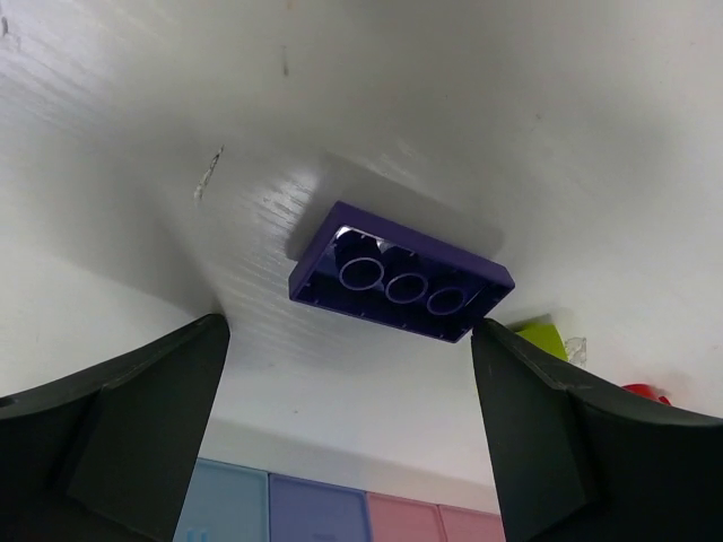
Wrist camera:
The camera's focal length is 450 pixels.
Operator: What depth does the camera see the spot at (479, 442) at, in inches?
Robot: Depth: 10.0 inches.
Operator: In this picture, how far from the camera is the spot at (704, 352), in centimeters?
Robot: Depth: 21.8 centimeters.
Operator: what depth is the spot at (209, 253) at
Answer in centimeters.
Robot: It's 12.7 centimeters away.
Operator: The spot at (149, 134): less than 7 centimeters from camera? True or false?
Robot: False.
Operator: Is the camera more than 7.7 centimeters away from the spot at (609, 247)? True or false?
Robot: True.
